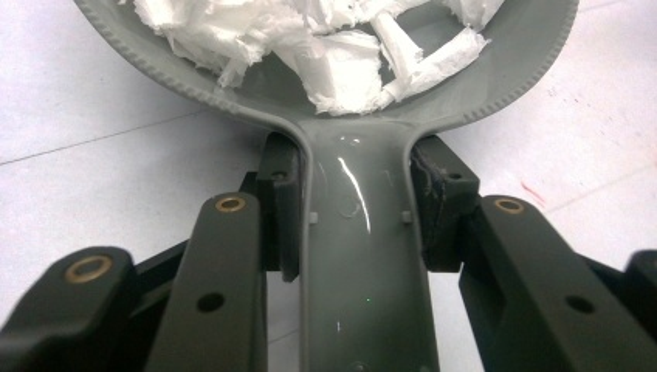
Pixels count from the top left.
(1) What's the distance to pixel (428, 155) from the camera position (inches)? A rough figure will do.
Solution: Somewhere near 4 inches.
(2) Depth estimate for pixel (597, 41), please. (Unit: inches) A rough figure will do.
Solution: 7 inches or so.
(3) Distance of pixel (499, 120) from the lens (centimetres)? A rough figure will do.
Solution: The camera is 16 centimetres from pixel (499, 120).
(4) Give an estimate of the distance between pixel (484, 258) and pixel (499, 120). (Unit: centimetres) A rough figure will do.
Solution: 11 centimetres
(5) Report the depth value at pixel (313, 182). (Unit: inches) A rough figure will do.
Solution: 4 inches from the camera.
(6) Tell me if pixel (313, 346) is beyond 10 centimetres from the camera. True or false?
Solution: false
